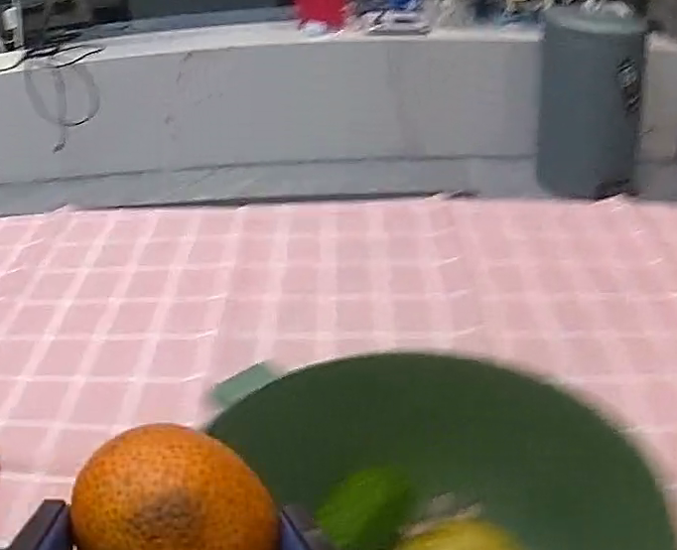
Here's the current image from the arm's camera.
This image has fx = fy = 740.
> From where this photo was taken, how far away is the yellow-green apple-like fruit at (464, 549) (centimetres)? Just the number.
25.7
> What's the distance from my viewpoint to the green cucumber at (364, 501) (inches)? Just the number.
11.5
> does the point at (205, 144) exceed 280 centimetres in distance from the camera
No
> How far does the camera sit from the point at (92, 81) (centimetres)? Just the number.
172.3
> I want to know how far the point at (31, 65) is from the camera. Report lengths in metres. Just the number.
1.712
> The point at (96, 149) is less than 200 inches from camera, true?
Yes
